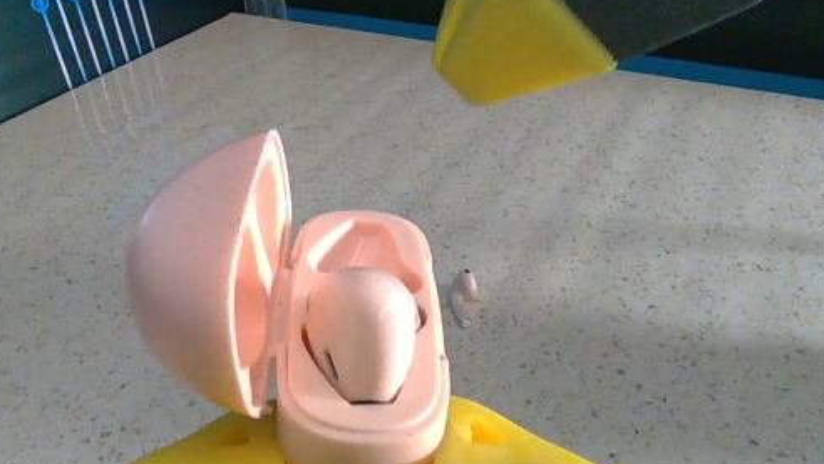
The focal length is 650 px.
[INFO] the earbud at x=362, y=315 est. width: 1.3 cm
[INFO] the earbud at x=362, y=315 distance from the pink charging case at x=218, y=280: 1.6 cm
[INFO] the lid at x=210, y=247 z distance from camera: 6.9 cm
